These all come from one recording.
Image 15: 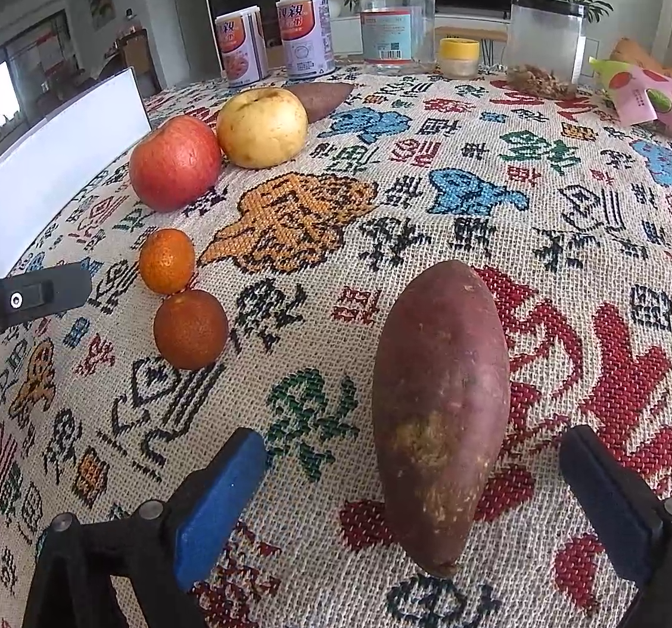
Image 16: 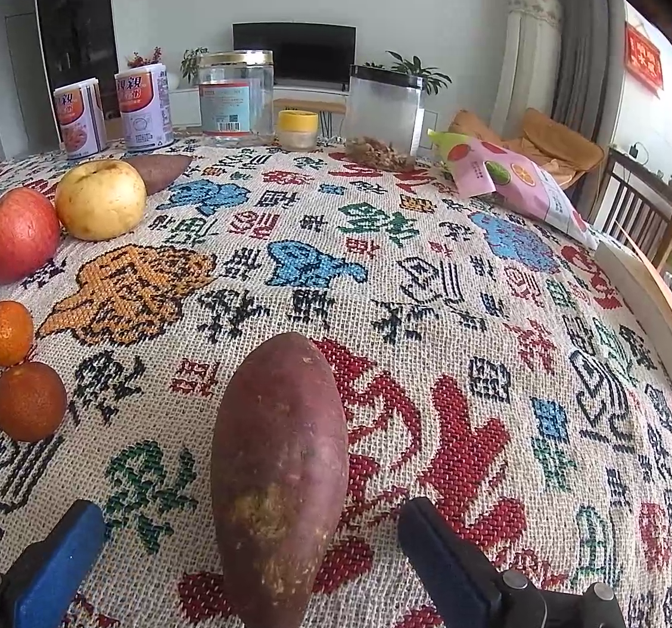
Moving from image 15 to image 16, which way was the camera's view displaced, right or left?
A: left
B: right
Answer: B: right
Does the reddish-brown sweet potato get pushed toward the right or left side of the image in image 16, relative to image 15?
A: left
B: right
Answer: A: left
